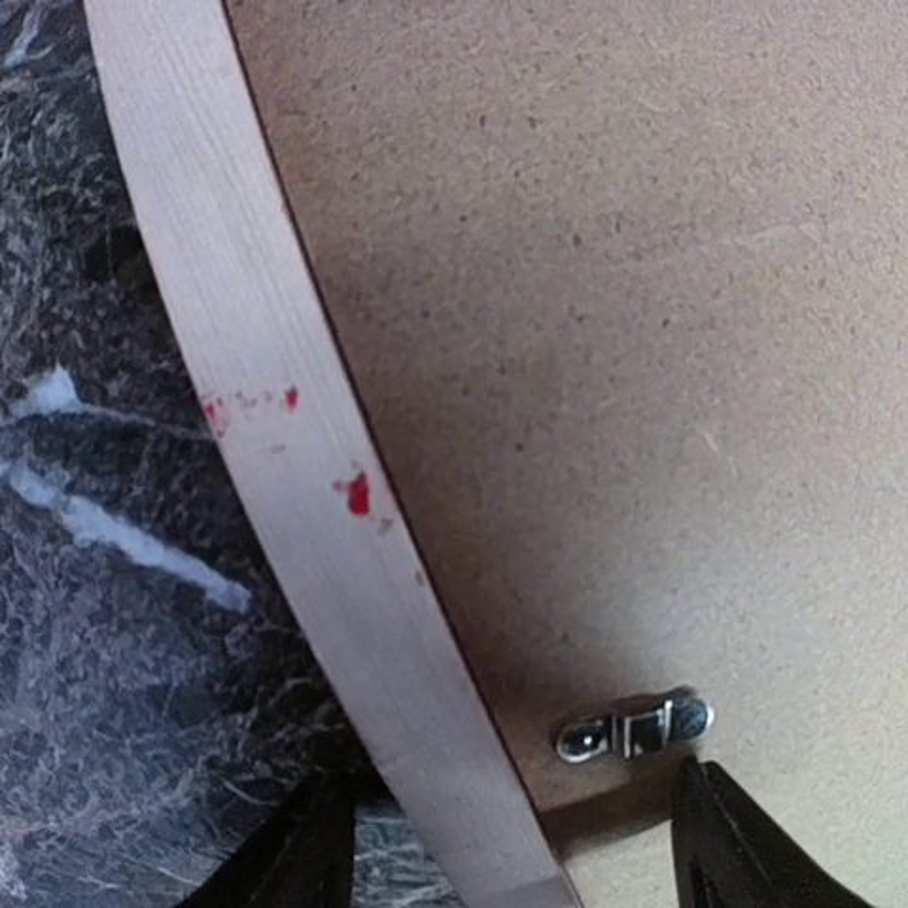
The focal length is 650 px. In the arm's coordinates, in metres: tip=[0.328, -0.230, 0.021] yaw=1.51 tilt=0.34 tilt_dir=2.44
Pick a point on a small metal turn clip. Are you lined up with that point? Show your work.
Small metal turn clip: pixel (638, 727)
Spot straight below the gripper: (513, 800)
Error right in the image ≈ 0.019 m
Error up in the image ≈ 0.012 m
Image right, in the arm's axes = (cos(yaw), sin(yaw)) = (cos(1.51), sin(1.51)) = (0.061, 0.998)
Image up, in the arm's axes = (-sin(yaw), cos(yaw)) = (-0.998, 0.061)
Move = error right × image right + error up × image up = 0.019 × (0.061, 0.998) + 0.012 × (-0.998, 0.061) = (-0.011, 0.020) m
Target = tip + move = (0.328, -0.230) + (-0.011, 0.020) = (0.317, -0.210) m
Distance to move = √((-0.011)² + 0.020²) = 0.023 m
Lined up (within 0.02 m)? 0.023 ≥ 0.02, so no
